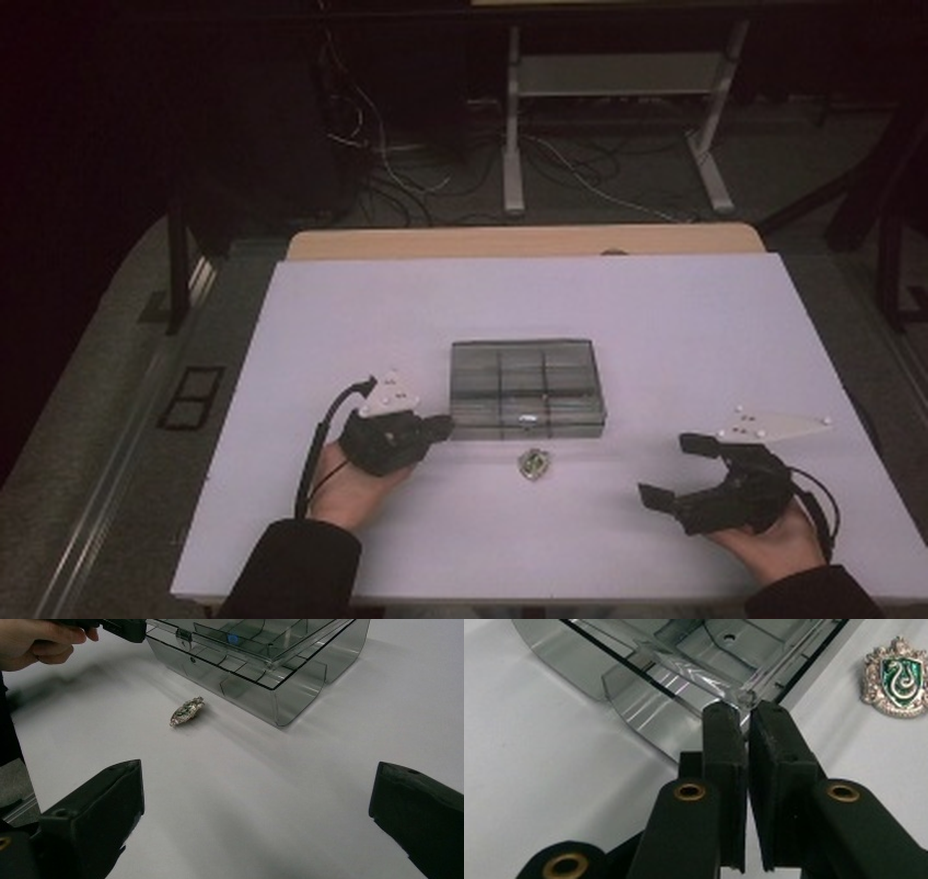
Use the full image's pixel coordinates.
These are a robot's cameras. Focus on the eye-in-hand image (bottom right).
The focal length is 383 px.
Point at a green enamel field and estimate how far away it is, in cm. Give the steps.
Pixel: (902, 676)
Opposite edges: (901, 658), (901, 705)
Span in the image = 705 - 658 = 47 px
True span ≈ 2.3 cm
Distance from the camera = focal length · true span / span in the image = 383 · 2.3 / 47 = 18.7 cm
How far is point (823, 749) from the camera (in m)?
0.164
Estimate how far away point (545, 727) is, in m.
0.162
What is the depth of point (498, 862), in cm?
13.0
